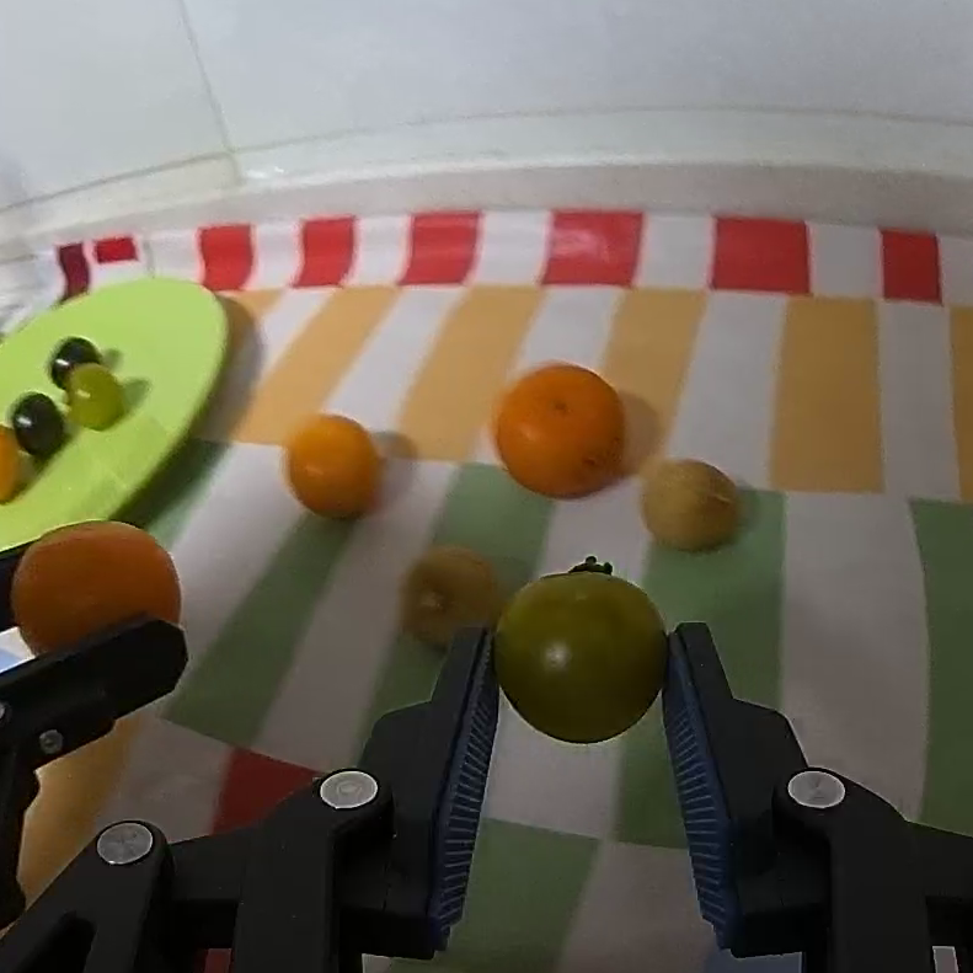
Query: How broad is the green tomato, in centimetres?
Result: 2.8
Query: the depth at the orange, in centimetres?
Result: 13.3
